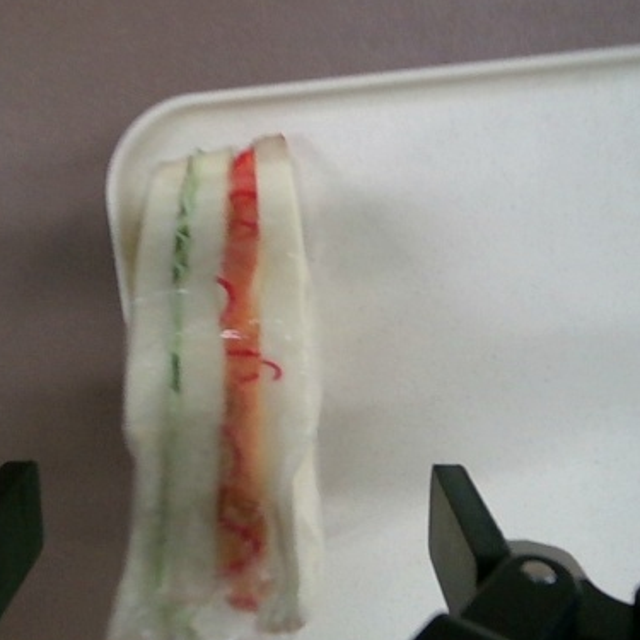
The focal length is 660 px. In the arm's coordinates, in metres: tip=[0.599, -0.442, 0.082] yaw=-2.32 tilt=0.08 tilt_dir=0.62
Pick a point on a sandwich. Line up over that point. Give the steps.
Sandwich: pixel (226, 415)
Going straight down, the gripper lands at: (241, 471)
Offset right in the picture ~ -0.004 m
Offset up in the picture ~ 0.013 m
Picture right, in the arm's axes = (cos(yaw), sin(yaw)) = (cos(-2.32), sin(-2.32)) = (-0.681, -0.732)
Picture up, in the arm's axes = (-sin(yaw), cos(yaw)) = (0.732, -0.681)
Move = offset right * picture right + offset up * picture up = -0.004 * (-0.681, -0.732) + 0.013 * (0.732, -0.681) = (0.012, -0.006) m
Goal = tip + move = (0.599, -0.442) + (0.012, -0.006) = (0.611, -0.448) m
Length of the move = sqrt(0.012**2 + (-0.006)**2) = 0.013 m
Lined up to begin with (within 0.02 m)? 0.013 < 0.02, so yes
